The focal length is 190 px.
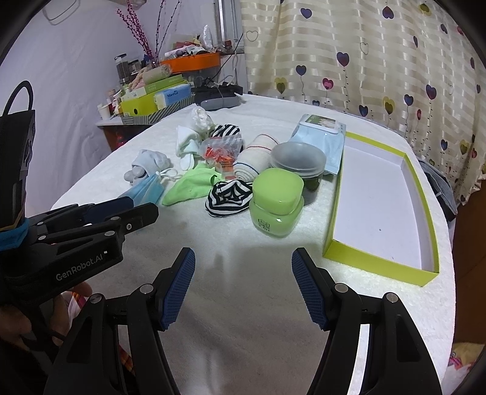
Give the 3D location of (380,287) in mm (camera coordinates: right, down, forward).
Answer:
(148, 89, 144)

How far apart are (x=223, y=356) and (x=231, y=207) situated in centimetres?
16.0

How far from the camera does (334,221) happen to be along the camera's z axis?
17.2cm

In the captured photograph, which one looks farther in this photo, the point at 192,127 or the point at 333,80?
the point at 333,80

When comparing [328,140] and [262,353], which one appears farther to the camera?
[328,140]

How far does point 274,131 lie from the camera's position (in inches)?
15.45

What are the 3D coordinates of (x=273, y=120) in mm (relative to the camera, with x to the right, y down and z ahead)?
(79, -213, 441)

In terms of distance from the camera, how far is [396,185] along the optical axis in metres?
0.248

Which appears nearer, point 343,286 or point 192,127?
point 343,286

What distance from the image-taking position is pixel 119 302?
64mm

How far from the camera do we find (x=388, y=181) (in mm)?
258

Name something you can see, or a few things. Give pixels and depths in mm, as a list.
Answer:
- orange snack packet (223, 152): 273 mm
- wet-wipe pack (322, 137): 244 mm
- green jar (276, 207): 169 mm
- empty lime-green box (380, 207): 219 mm
- grey-lidded dark jar (299, 159): 211 mm

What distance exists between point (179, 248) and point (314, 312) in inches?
6.52

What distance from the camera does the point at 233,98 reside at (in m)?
0.528

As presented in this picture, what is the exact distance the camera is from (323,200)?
0.238 m

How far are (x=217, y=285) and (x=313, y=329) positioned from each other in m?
0.102

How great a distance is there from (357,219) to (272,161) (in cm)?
13.3

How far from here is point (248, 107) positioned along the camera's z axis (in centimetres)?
52.3
